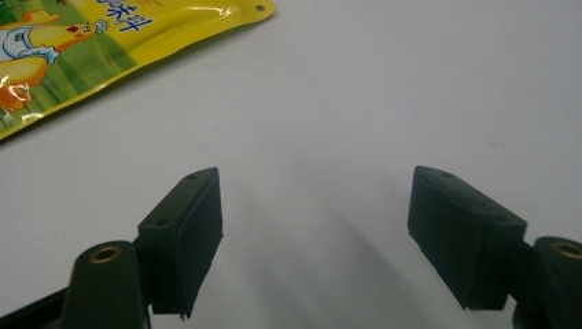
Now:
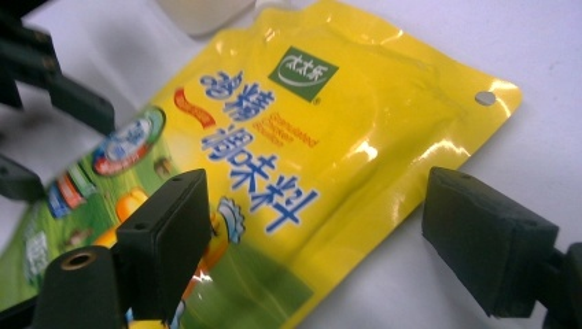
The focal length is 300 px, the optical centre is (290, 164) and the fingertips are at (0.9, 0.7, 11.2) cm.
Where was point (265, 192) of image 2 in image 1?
[125, 20]
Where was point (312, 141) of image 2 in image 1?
[161, 4]
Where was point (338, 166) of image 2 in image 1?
[169, 14]
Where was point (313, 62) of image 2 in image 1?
out of view
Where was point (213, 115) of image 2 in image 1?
out of view
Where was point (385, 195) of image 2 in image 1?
[191, 33]
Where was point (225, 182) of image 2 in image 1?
[103, 12]
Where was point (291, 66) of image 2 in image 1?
out of view
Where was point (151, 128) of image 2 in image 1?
out of view
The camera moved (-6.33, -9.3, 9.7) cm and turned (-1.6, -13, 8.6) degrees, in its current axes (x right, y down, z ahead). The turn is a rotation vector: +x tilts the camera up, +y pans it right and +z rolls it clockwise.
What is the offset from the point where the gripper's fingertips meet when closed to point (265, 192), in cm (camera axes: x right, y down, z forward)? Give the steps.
In image 1: (125, 20)
Lens distortion: small
Corrected for the turn = (125, 20) rotated by (1.6, 13, -8.6) degrees = (186, 43)
Parallax in y = 43 - 192 = -149 px
Pixels from centre = 43 - 164 = -121 px
Depth = (focal length * move down - pixels from centre * move ahead) / parallax = (300 * (-9.3) - (-121) * 9.7) / (-149) = (-2790 - (-1173.7)) / (-149) = -1616.3 / (-149) = 10.8 cm
Right of the camera = (x - centre x) * depth / focal length = (265 - 290) * 10.8 / 300 = -0.9 cm
Down from the camera = (y - centre y) * depth / focal length = (192 - 164) * 10.8 / 300 = 1.0 cm
Offset = (right, down, depth) - fingertips = (-0.9, 1.0, 10.8) - (0.9, 0.7, 11.2) = (-1.8, 0.3, -0.4) cm
Between the fingers? yes
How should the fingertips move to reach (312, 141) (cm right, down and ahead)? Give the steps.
In image 1: (161, 4)
Lens distortion: small
Corrected for the turn = (161, 4) rotated by (1.6, 13, -8.6) degrees = (213, 21)
Parallax in y = 21 - 141 = -120 px
Pixels from centre = 21 - 164 = -143 px
Depth = (focal length * move down - pixels from centre * move ahead) / parallax = (300 * (-9.3) - (-143) * 9.7) / (-120) = (-2790 - (-1387.1)) / (-120) = -1402.9 / (-120) = 11.7 cm
Right of the camera = (x - centre x) * depth / focal length = (312 - 290) * 11.7 / 300 = 0.9 cm
Down from the camera = (y - centre y) * depth / focal length = (141 - 164) * 11.7 / 300 = -0.9 cm
Offset = (right, down, depth) - fingertips = (0.9, -0.9, 11.7) - (0.9, 0.7, 11.2) = (0.0, -1.6, 0.5) cm
Between the fingers? maybe
